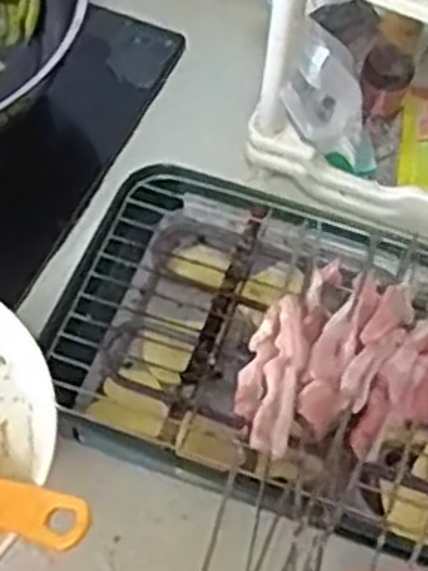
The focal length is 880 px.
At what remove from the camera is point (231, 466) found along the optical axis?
0.565 meters

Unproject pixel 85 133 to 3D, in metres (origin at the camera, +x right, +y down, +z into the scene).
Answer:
(-0.114, -0.136, 0.782)

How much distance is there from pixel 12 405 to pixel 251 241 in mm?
279

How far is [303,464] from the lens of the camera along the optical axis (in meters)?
0.563

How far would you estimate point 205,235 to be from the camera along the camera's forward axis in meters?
0.706

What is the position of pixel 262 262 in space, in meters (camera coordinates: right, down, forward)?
(0.039, -0.019, 0.697)

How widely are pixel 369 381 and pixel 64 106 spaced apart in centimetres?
39.2

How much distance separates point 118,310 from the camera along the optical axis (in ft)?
2.141

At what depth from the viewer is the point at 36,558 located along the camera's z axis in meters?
0.599

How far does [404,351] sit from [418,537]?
0.119m

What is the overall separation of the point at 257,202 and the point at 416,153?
0.600 feet

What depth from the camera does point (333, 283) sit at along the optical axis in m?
0.645

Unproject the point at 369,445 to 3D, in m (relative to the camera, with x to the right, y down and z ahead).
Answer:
(0.099, 0.101, 0.563)

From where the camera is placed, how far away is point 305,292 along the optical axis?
0.615m

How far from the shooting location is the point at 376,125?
78.4cm

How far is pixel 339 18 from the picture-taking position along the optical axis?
2.605 ft
